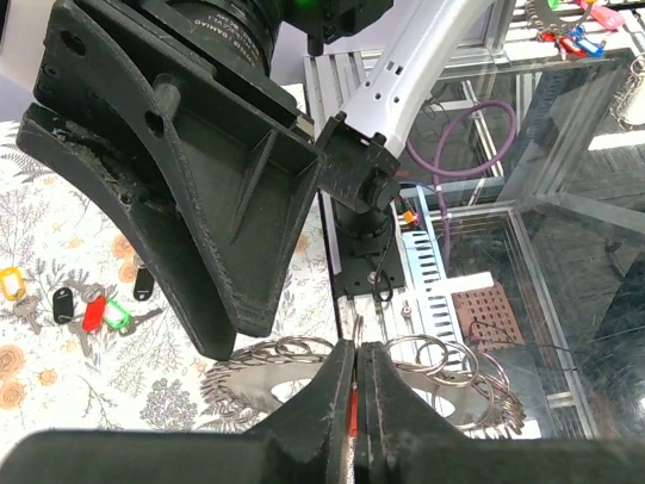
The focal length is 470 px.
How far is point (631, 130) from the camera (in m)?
0.648
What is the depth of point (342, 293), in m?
0.537
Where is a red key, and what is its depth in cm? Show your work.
Pixel: (95, 309)
Edges: (90, 331), (97, 299)
Span in pixels = √((97 - 90)² + (331 - 299)²) = 33 px
Actual span ≈ 3.8 cm
Distance = focal length · actual span / span in pixels = 470 · 3.8 / 33 = 54.1 cm
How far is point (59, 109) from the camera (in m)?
0.174
